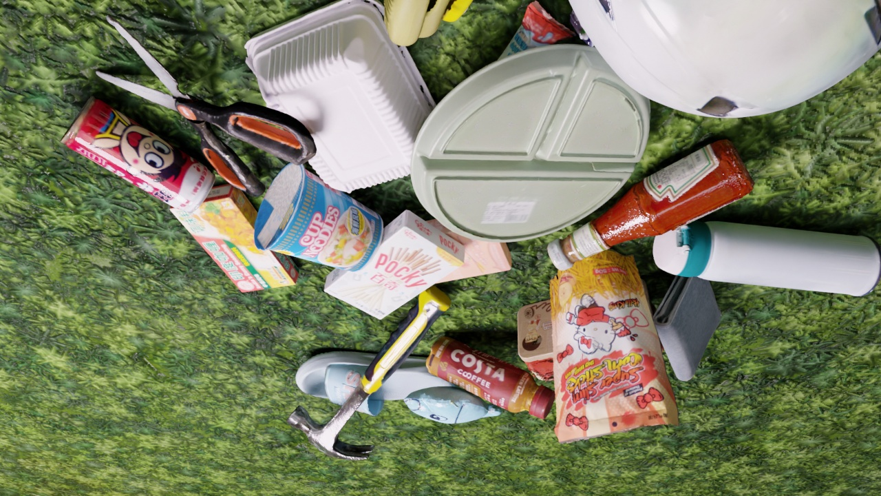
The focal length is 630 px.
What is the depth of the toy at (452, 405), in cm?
90.3
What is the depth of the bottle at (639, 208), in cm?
63.7
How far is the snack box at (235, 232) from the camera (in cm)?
73.4
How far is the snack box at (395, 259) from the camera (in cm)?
71.9
